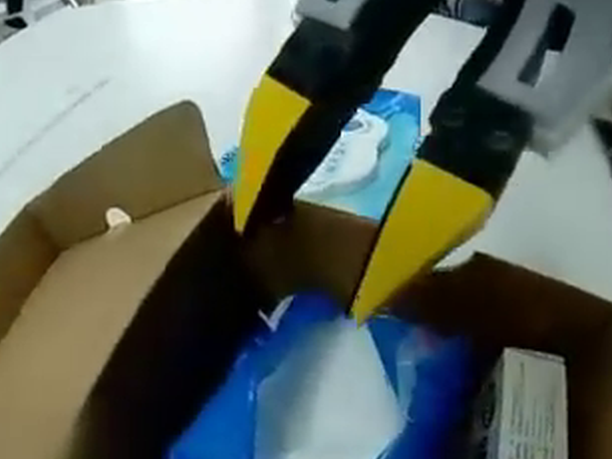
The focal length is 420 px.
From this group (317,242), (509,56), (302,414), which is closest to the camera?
(509,56)

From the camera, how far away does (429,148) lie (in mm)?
97

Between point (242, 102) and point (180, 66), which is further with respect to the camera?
point (180, 66)

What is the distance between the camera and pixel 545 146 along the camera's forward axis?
90 mm

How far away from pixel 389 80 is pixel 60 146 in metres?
0.34

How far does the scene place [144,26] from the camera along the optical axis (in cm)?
60.9

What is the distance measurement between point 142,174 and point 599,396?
0.651 feet

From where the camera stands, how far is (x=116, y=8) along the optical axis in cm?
74.6

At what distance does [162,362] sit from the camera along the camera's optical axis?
12.5 centimetres

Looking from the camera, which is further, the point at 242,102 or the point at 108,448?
the point at 242,102

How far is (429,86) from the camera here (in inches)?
17.02

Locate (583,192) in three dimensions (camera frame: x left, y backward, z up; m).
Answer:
(-0.244, -0.319, 0.046)

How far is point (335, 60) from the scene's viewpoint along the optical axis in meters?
0.11

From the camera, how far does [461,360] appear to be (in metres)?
0.14

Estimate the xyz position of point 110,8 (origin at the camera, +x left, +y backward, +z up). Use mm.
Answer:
(422, -753, 498)

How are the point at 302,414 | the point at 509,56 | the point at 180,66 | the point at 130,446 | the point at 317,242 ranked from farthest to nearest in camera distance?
1. the point at 180,66
2. the point at 317,242
3. the point at 302,414
4. the point at 130,446
5. the point at 509,56

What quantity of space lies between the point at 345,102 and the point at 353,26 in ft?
0.08

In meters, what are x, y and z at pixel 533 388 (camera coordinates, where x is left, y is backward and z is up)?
(-0.079, -0.123, -0.052)

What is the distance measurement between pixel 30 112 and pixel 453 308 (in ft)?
1.65

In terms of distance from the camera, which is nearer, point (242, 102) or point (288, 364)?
point (288, 364)

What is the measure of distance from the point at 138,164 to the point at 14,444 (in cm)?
11.9

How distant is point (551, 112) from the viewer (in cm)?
8.4

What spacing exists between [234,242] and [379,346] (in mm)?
67
